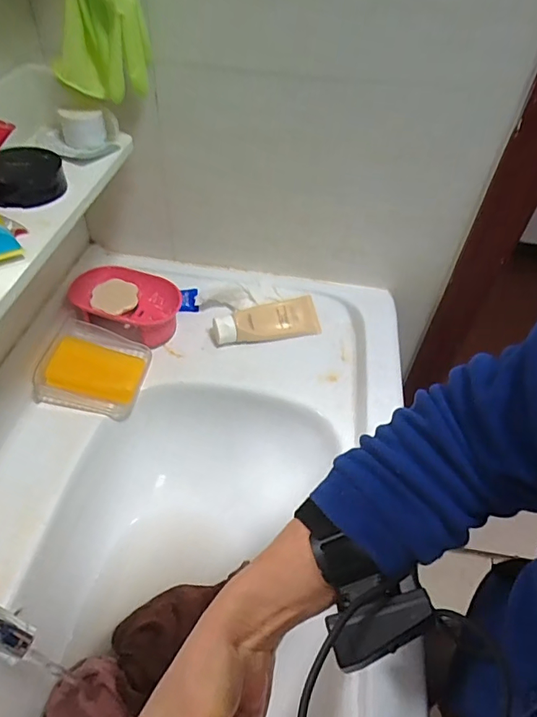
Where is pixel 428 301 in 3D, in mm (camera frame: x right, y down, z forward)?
(257, -92, 746)

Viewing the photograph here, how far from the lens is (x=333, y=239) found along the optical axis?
0.674 metres

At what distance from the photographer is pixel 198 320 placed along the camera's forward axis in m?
0.692

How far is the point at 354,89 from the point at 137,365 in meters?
0.410

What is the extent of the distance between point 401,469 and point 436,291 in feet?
1.612

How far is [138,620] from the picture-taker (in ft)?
1.735

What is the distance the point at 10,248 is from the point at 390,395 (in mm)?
440

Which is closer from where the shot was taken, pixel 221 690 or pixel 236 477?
pixel 221 690

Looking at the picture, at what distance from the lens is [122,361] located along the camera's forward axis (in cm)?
59.6

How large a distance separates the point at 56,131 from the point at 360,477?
1.618ft

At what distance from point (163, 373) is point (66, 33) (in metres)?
0.386

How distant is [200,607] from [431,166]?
2.152ft

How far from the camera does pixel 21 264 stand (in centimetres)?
37.5

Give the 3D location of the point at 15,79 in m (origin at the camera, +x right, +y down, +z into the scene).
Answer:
(-0.279, -0.307, 0.512)

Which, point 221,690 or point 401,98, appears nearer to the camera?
point 221,690

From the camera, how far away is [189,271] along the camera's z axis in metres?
0.736

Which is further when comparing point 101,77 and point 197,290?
point 197,290

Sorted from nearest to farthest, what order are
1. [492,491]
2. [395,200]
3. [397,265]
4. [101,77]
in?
1. [492,491]
2. [101,77]
3. [395,200]
4. [397,265]

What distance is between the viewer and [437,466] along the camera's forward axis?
1.018 ft

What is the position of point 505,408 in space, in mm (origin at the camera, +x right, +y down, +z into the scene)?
(140, 30, 274)

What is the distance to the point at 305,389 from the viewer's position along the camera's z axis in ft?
2.090

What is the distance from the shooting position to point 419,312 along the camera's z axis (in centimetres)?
76.1

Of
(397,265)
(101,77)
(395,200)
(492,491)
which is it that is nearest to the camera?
(492,491)
